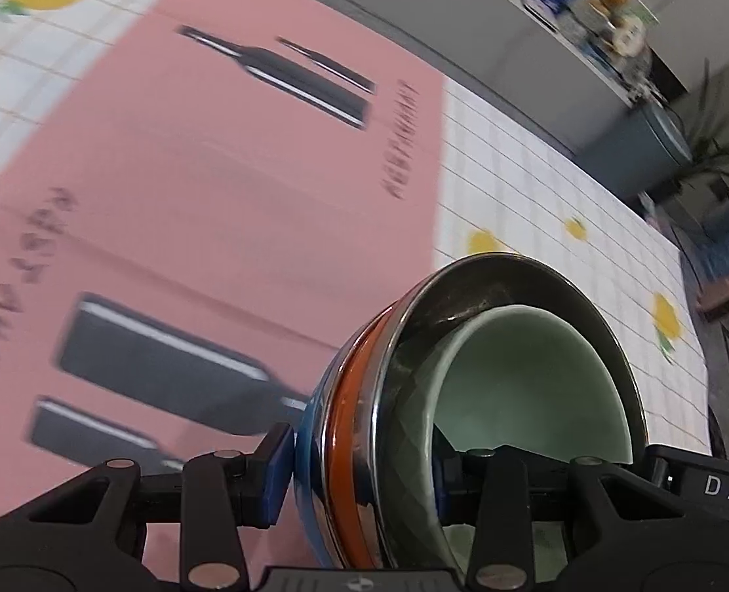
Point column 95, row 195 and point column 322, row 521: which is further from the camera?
point column 95, row 195
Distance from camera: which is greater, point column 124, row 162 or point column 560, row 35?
point column 560, row 35
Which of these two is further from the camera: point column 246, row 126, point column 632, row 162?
point column 632, row 162
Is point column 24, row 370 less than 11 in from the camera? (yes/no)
yes
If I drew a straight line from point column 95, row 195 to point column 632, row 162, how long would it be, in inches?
64.1
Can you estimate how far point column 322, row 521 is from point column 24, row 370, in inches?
6.8
